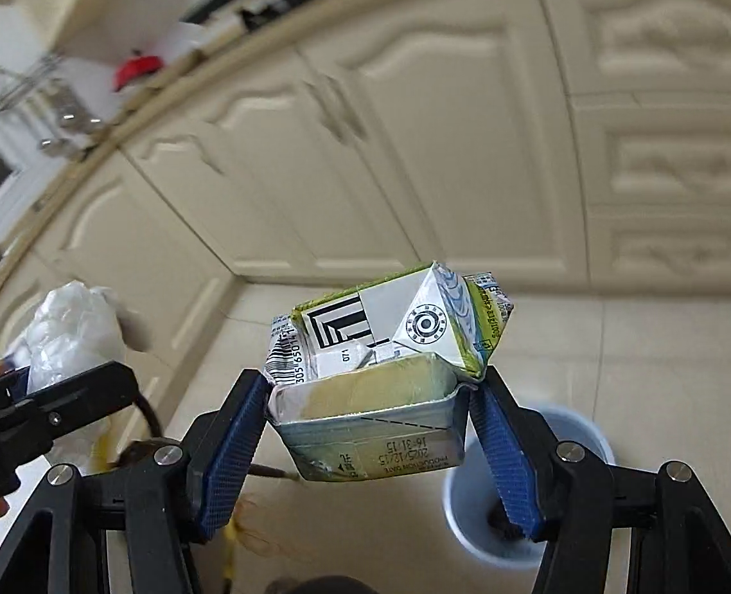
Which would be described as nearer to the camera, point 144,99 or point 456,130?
point 456,130

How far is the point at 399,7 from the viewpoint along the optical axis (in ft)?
1.50

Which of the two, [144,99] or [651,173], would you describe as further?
[144,99]

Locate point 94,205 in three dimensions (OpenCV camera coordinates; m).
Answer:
(-0.822, -0.263, 0.971)

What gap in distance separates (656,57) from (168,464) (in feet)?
2.07

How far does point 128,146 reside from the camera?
0.98 meters

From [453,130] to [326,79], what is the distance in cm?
23.8

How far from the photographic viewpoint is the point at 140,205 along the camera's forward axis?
110.4 centimetres

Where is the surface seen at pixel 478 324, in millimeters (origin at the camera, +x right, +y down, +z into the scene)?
(32, 8, 110)

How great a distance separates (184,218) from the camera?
1227mm

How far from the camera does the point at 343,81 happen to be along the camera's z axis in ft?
1.99

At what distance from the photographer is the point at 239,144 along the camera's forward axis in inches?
32.88

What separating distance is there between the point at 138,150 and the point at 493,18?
102.9 centimetres

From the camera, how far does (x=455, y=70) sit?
1.702 feet

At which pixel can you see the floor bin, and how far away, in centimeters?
(528, 483), 7.0 centimeters

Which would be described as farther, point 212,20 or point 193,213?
point 193,213

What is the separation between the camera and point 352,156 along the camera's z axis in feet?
2.48

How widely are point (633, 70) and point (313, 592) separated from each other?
753 mm
